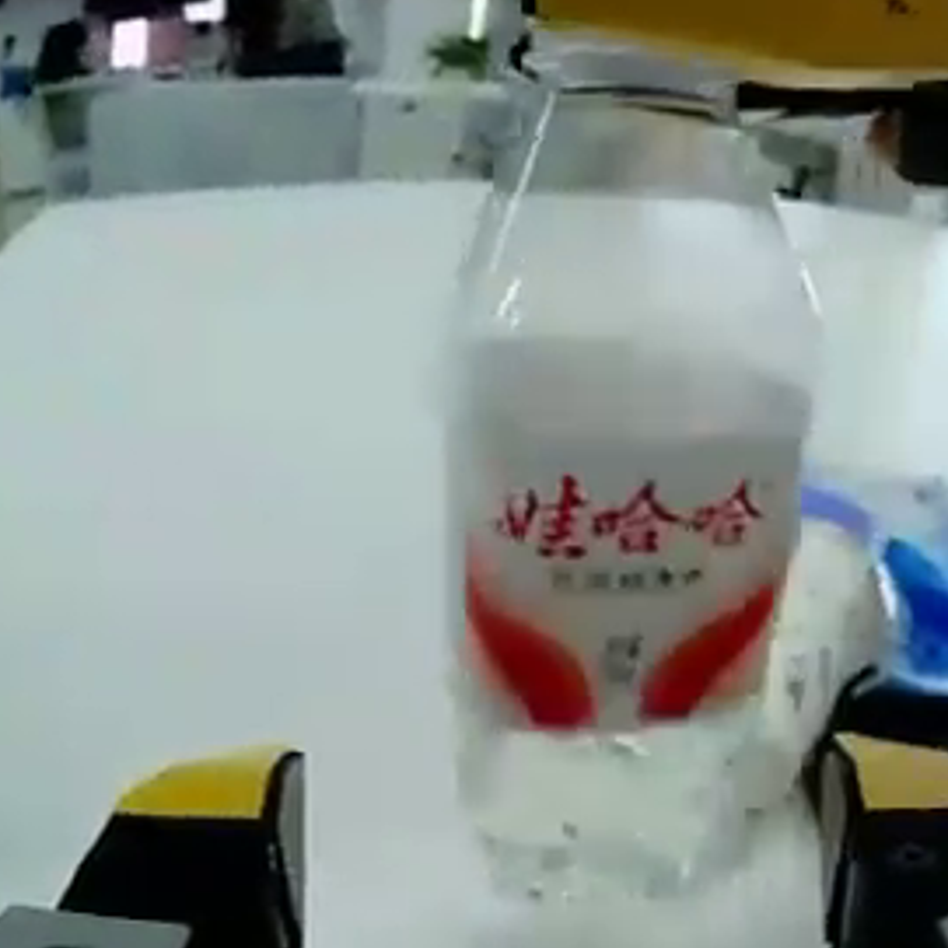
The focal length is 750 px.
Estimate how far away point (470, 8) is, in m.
5.096
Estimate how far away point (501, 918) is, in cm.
18.0
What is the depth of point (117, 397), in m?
0.413
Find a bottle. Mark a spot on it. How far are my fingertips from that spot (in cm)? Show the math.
Where the fingertips would meet: at (527, 726), depth ≈ 12.4 cm
Bottle: at (641, 327), depth ≈ 8.3 cm
Forward = object depth - fingertip depth = 8.3 - 12.4 = -4.1 cm
Right of the fingertips ≈ 1.4 cm
Down from the fingertips ≈ -6.3 cm
Straight-line distance = sqrt(forward^2 + right^2 + down^2) = sqrt((-4.1)^2 + 1.4^2 + (-6.3)^2) = 7.6 cm
